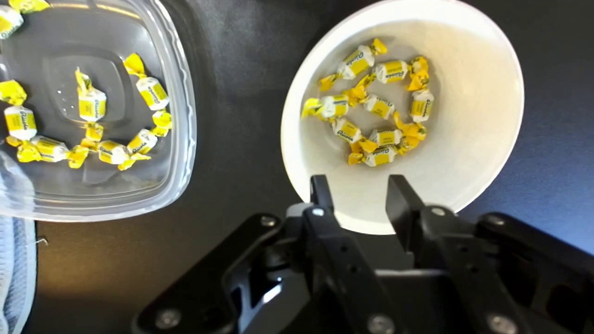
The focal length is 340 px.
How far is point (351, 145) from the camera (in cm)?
29.2
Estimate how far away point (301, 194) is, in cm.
24.0
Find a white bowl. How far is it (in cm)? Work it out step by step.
Pixel: (438, 29)
Opposite edges: (282, 117), (521, 117)
Size in pixels = 521 − 282 = 239 px
Actual size ≈ 15.7 cm
Depth = focal length × actual size ÷ size in pixels = 340 × 15.7 ÷ 239 = 22.3 cm
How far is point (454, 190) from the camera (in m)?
0.258
